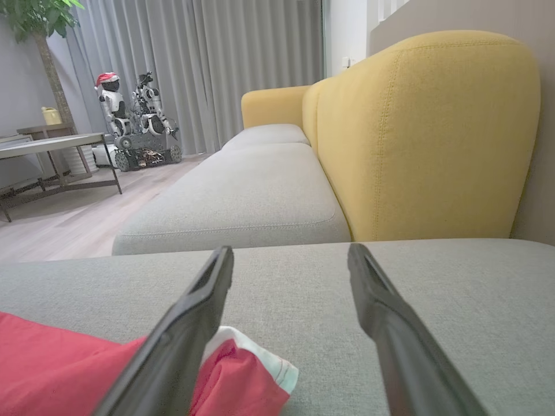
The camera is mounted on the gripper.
> how far is the point at x=54, y=87 from the point at x=150, y=95 in real life
Give it in cm.
92.4 centimetres
> distance camera the point at x=175, y=212
Give it in cm.
69.8 centimetres
> Is the point at x=193, y=193 further back in the scene than the yellow backrest at pixel x=425, y=133?
Yes
